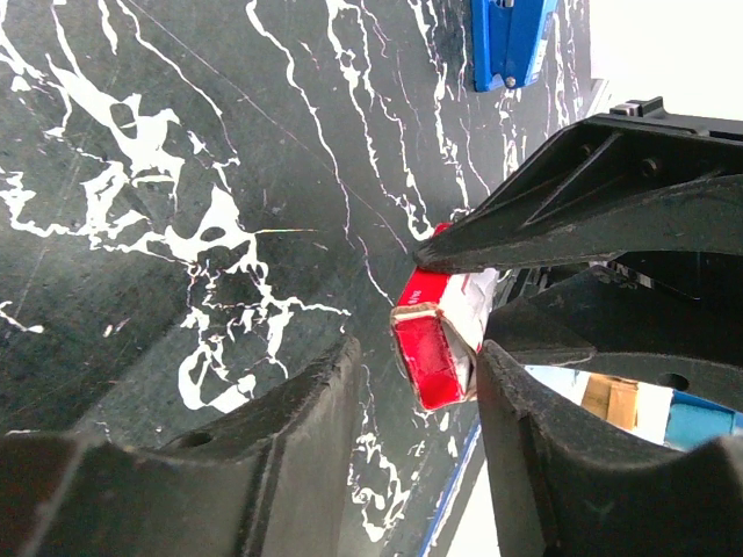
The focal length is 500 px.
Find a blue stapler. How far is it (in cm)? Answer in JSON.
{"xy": [513, 22], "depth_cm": 29.2}
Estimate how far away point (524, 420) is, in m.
0.084
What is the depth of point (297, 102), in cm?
18.7
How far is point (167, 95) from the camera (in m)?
0.142
